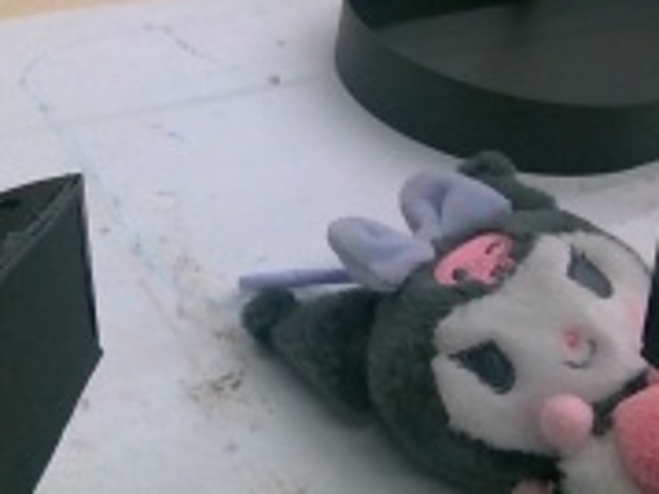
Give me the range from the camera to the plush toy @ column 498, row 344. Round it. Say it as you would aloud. Seventeen centimetres.
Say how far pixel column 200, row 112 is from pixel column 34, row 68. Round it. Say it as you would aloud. Seven centimetres.
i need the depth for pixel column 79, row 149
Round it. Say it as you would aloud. Twenty-eight centimetres.
